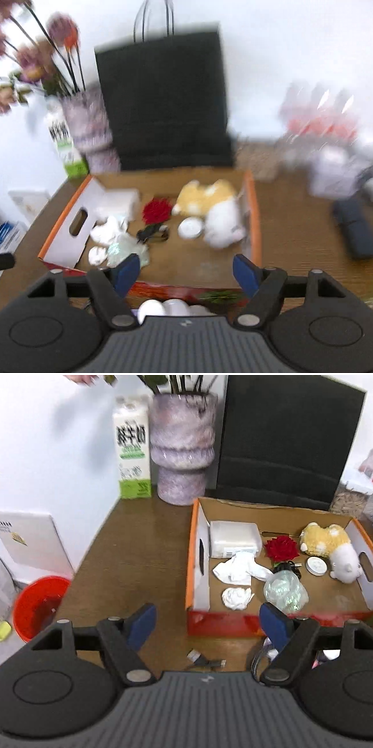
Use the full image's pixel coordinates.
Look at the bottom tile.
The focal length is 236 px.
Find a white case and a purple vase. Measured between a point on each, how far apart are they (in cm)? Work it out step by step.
White case: pixel (233, 540), depth ≈ 38.3 cm
Purple vase: pixel (181, 445), depth ≈ 39.8 cm
Offset in the image plane ≈ 19.6 cm
Depth offset = 39.8 - 38.3 = 1.5 cm
Straight-line distance = √(offset in the image plane² + depth offset²) = √(19.6² + 1.5²) = 19.7 cm
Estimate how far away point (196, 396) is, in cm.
34.4
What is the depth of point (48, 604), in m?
0.871
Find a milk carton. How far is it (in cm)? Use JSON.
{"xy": [132, 448], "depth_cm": 43.5}
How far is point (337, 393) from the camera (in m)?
0.304
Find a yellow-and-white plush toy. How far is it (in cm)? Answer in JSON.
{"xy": [332, 549], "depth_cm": 39.1}
